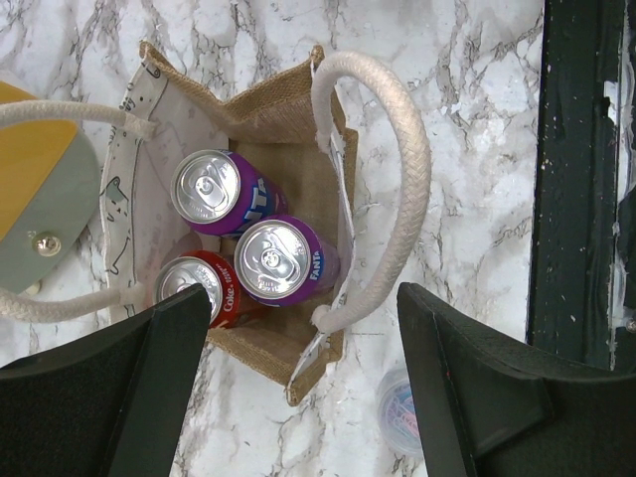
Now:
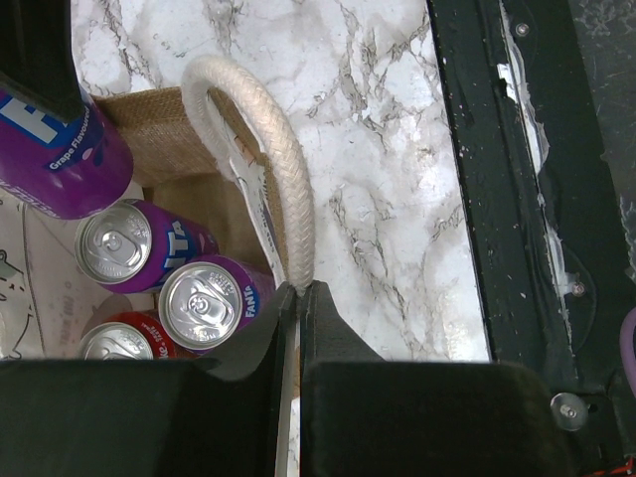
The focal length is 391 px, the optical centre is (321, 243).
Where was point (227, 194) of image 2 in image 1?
[305, 161]
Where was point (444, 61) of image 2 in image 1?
[549, 68]
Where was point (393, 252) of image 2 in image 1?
[451, 249]
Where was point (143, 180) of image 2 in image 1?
[234, 133]
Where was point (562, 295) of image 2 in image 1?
[615, 327]
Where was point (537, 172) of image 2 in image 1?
[619, 200]
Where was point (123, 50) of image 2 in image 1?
[235, 5]
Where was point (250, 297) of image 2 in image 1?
[317, 262]
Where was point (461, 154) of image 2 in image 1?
[543, 167]
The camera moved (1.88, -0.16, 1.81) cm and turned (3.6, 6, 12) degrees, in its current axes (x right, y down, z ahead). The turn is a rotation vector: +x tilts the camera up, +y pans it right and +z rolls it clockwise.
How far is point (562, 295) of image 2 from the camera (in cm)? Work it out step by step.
Match in image 1: (615, 327)
Lens distortion: small
Without the rotation = (615, 327) rotated by (-3.6, -6, -12) degrees = (571, 291)
Parallax in x = 571 - 562 = 9 px, too small to triangulate
Depth by eye ≈ 32.6 cm
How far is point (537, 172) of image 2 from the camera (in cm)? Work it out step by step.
Match in image 1: (619, 200)
Lens distortion: small
Without the rotation = (619, 200) rotated by (-3.6, -6, -12) degrees = (545, 174)
Parallax in x = 545 - 537 = 8 px, too small to triangulate
Depth by eye ≈ 34.1 cm
